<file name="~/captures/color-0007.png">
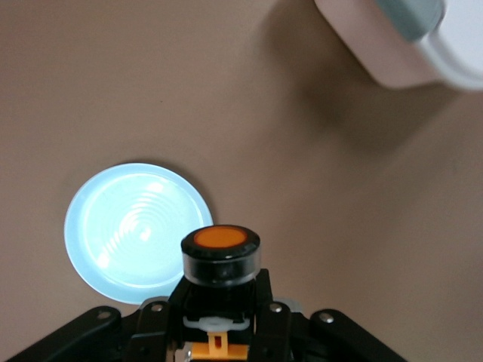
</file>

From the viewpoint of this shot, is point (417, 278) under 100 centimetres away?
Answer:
yes
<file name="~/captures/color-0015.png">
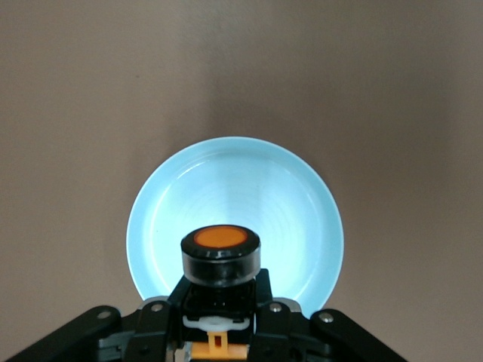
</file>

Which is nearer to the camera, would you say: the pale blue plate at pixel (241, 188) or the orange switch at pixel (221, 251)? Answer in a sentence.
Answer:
The pale blue plate at pixel (241, 188) and the orange switch at pixel (221, 251) differ in depth, and the closer of them is the orange switch.
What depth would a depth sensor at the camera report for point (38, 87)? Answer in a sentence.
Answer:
Point (38, 87) has a depth from the camera of 26 centimetres.
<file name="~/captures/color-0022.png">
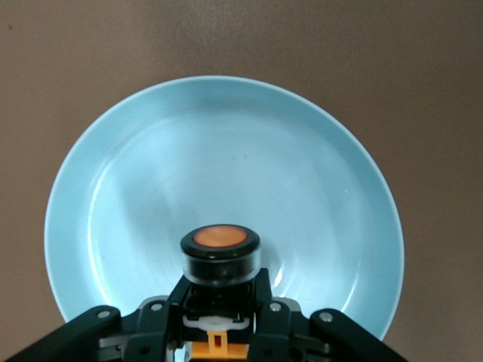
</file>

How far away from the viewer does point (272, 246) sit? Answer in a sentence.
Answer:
The camera's distance to point (272, 246) comes out to 16 centimetres.
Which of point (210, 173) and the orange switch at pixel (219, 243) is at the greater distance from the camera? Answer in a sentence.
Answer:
Seen from the camera, of point (210, 173) and the orange switch at pixel (219, 243) the further one is point (210, 173).
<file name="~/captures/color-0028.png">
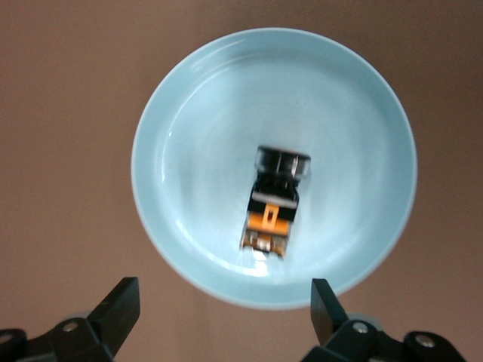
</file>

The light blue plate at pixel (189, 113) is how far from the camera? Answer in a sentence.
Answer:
The distance from the camera to the light blue plate at pixel (189, 113) is 20 centimetres.
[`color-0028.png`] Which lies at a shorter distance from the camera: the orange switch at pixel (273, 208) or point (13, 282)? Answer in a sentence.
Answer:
Checking the orange switch at pixel (273, 208) against point (13, 282), the one with less depth is the orange switch at pixel (273, 208).
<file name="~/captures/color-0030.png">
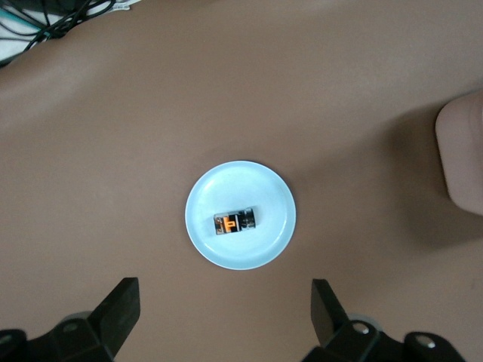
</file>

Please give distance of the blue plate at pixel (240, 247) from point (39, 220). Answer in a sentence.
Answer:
The straight-line distance between the blue plate at pixel (240, 247) and point (39, 220) is 35 centimetres.
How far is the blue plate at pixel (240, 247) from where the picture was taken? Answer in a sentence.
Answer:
The camera depth at the blue plate at pixel (240, 247) is 51 centimetres.
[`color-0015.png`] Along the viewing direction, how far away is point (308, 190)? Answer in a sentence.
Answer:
Measured from the camera, point (308, 190) is 26 centimetres away.
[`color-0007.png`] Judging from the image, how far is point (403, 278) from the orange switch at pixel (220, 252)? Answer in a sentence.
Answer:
A string stretched from point (403, 278) to the orange switch at pixel (220, 252) would measure 42 centimetres.
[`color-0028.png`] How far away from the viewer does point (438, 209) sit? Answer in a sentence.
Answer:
In camera coordinates, point (438, 209) has a depth of 20 centimetres.
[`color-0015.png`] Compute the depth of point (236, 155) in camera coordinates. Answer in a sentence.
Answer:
Relative to the camera, point (236, 155) sits at a depth of 25 centimetres.
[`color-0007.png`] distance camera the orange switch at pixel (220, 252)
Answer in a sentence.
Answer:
In camera coordinates, the orange switch at pixel (220, 252) has a depth of 12 centimetres.
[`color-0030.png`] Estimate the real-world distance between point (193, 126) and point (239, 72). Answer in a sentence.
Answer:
The 3D distance between point (193, 126) and point (239, 72) comes to 12 centimetres.
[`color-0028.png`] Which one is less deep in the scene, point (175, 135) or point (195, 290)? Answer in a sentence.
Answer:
Comparing point (175, 135) and point (195, 290), the smaller distance from the camera belongs to point (175, 135).
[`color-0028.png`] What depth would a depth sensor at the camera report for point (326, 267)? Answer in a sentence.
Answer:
Point (326, 267) lies at roughly 21 centimetres from the camera.
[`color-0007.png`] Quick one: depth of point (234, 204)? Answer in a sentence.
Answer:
The camera sees point (234, 204) at a depth of 40 centimetres.
